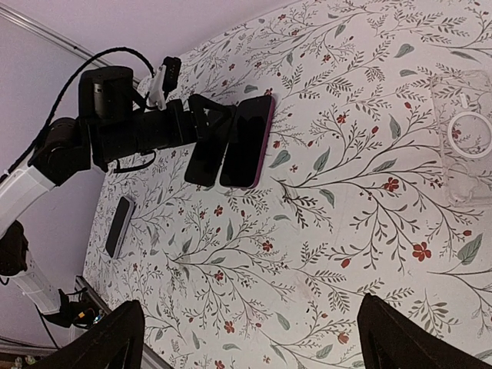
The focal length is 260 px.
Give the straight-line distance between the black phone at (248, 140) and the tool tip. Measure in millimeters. It measures 308 millimeters.
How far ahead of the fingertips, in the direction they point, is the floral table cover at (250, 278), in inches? About 6.8 inches, forward only.
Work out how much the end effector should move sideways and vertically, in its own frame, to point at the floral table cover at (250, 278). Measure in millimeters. It's 3 millimeters right and 156 millimeters down in the gripper's frame.
